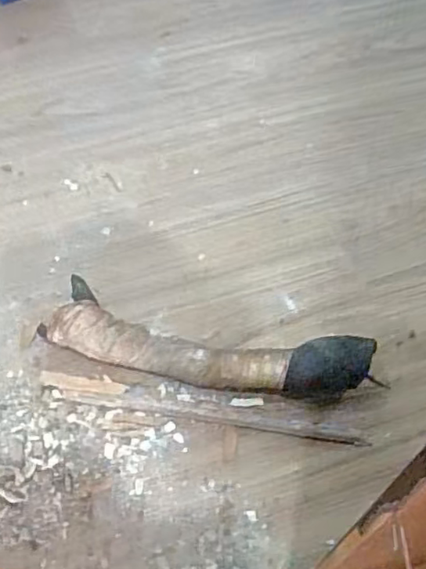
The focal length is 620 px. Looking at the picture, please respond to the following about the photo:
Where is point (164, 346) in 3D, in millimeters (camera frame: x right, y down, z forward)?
(-45, 60, 574)

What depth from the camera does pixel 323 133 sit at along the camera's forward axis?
802 mm

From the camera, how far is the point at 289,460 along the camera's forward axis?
541mm

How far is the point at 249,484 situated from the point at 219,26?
0.659 meters

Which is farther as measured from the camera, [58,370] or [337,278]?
[337,278]

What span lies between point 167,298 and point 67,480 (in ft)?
0.714

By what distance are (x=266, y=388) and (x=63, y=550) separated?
0.229m

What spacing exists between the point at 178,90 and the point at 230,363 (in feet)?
1.391

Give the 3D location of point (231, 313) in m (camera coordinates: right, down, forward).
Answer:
(0.018, 0.032, 0.638)

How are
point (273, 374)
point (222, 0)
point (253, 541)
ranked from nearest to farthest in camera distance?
point (253, 541)
point (273, 374)
point (222, 0)

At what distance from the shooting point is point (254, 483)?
528mm

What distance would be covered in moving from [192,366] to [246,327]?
0.091 meters

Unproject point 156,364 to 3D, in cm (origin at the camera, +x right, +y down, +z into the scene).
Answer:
(-5.3, 7.6, 56.7)

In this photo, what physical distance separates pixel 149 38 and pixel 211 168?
0.264 m

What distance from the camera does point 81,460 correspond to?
527mm

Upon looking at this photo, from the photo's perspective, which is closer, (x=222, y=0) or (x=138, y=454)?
(x=138, y=454)

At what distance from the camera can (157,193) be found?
2.404ft

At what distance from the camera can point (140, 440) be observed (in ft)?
1.784

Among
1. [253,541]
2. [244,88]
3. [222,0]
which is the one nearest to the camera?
[253,541]

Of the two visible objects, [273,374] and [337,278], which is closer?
[273,374]

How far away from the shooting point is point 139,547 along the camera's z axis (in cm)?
48.8

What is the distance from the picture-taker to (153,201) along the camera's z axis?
727 millimetres

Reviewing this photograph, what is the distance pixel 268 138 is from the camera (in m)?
0.794
